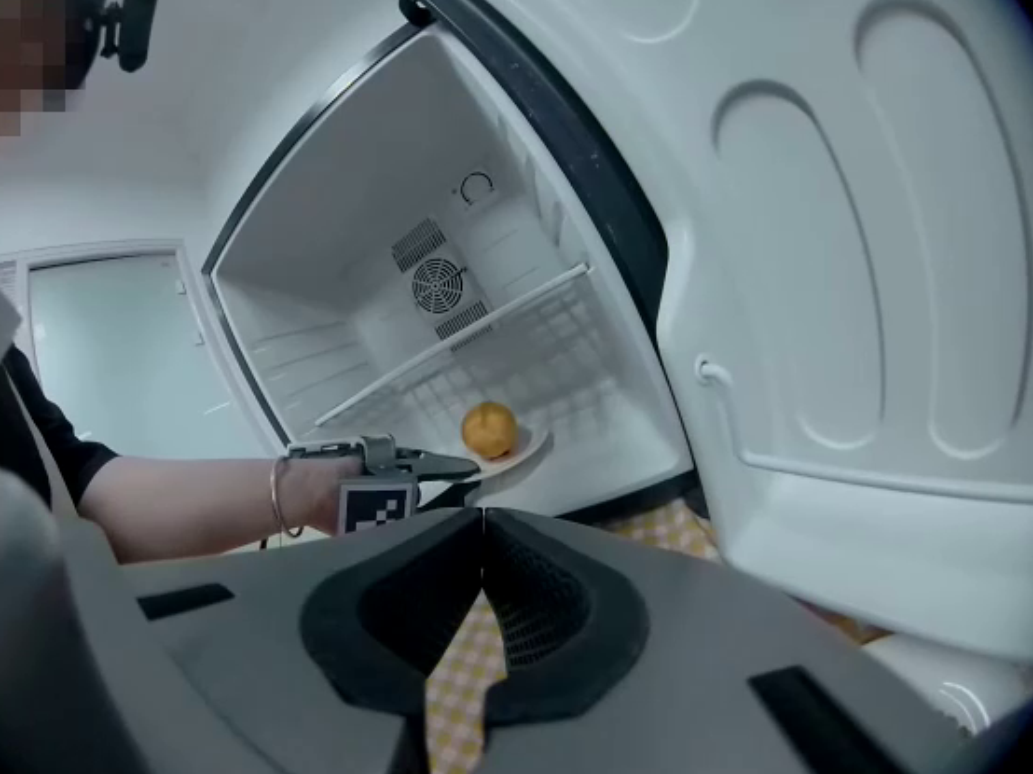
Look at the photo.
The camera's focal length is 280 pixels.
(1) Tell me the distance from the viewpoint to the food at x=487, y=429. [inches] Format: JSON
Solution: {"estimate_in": 13.7}
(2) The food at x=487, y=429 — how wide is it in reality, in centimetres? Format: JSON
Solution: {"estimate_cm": 7.1}
